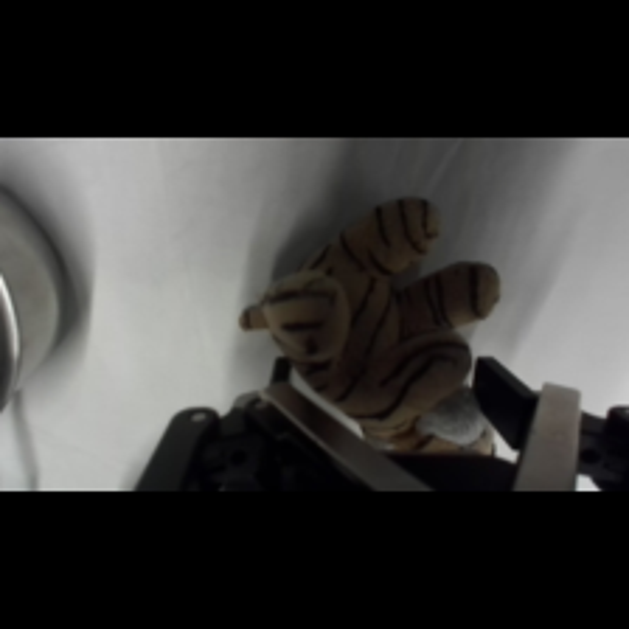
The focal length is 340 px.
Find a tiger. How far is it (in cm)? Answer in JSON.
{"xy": [377, 329], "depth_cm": 13.7}
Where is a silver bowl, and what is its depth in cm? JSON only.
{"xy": [26, 327], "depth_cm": 13.6}
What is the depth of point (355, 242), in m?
0.142
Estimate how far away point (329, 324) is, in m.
0.114
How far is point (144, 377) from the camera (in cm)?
18.9
